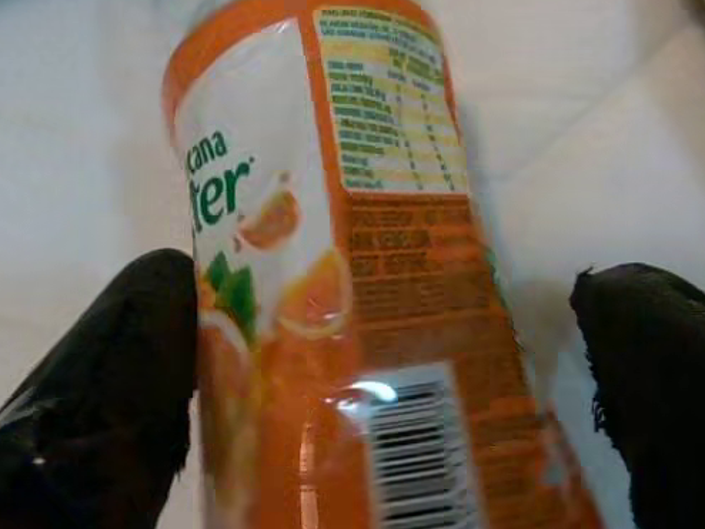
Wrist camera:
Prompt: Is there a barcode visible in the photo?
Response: Yes, a barcode is visible on the label.

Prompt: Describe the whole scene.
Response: A bottle with an orange and white label lies on a pale surface between two black gripper fingers. The label shows pictures of citrus fruit, green lettering, a nutrition table and a barcode.

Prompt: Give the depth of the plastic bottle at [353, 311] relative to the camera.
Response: ~0.075 m

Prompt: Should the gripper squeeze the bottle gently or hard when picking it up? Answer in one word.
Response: Gently

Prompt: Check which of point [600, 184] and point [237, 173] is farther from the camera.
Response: Point [600, 184]

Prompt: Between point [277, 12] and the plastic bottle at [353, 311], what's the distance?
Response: ~0.051 m

